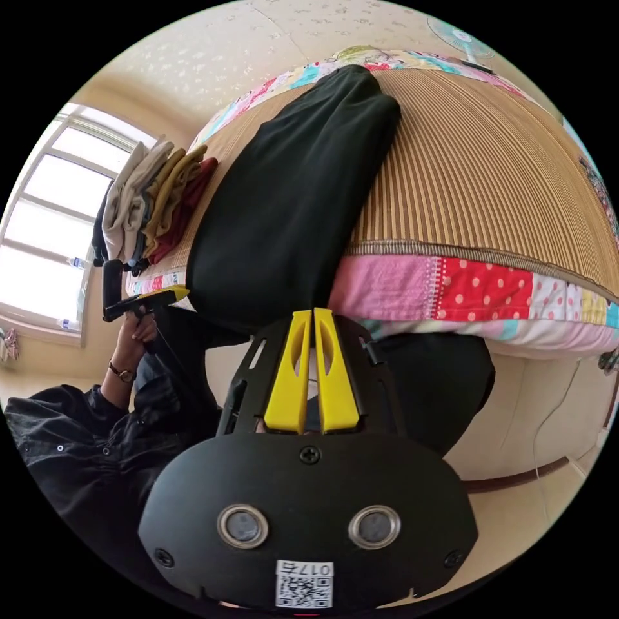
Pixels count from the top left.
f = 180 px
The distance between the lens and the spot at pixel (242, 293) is 23 cm.
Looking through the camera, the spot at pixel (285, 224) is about 19 cm away.
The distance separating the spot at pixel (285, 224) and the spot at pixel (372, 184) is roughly 11 cm.
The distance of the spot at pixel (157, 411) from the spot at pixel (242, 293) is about 34 cm.
